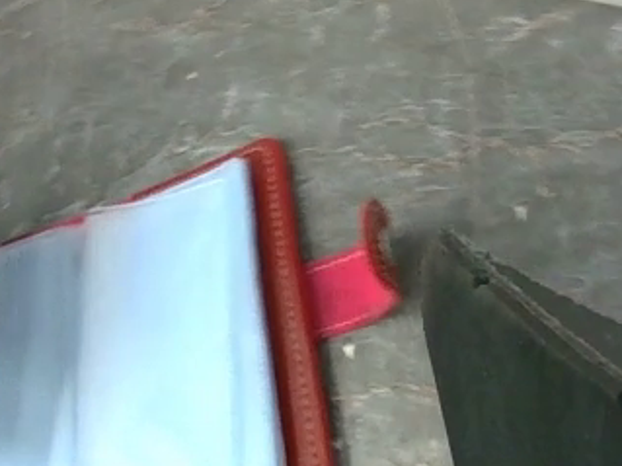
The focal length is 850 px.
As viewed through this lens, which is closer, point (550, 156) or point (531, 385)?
point (531, 385)

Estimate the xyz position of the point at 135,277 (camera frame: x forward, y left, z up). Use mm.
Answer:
(258, 54, -14)

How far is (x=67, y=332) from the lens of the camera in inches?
10.56

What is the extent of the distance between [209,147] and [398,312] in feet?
0.280

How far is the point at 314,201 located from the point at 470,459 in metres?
0.126

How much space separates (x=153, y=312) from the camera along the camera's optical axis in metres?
0.251

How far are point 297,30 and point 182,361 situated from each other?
10.7 centimetres

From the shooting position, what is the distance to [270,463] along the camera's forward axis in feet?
0.718

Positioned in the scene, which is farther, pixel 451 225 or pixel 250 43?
pixel 250 43

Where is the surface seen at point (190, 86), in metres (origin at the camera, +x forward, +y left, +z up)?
(0.279, 0.041, 0.049)

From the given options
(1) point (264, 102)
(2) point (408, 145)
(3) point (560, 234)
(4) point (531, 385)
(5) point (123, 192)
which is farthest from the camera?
(5) point (123, 192)

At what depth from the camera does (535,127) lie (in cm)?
21.9

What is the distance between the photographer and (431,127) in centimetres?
23.3

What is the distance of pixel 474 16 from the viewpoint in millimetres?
234

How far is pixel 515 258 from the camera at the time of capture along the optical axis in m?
0.214

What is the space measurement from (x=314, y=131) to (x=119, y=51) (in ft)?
0.309

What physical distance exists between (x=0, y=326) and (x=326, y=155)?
0.421 feet

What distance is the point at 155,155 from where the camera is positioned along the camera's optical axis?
0.920 ft

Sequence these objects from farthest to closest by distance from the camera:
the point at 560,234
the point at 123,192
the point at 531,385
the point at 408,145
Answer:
1. the point at 123,192
2. the point at 408,145
3. the point at 560,234
4. the point at 531,385

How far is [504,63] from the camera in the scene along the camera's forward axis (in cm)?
22.7

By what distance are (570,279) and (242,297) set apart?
0.084 metres

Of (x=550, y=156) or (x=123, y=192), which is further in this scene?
(x=123, y=192)

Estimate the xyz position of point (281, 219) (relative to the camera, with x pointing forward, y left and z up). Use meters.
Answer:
(0.242, 0.009, 0.004)
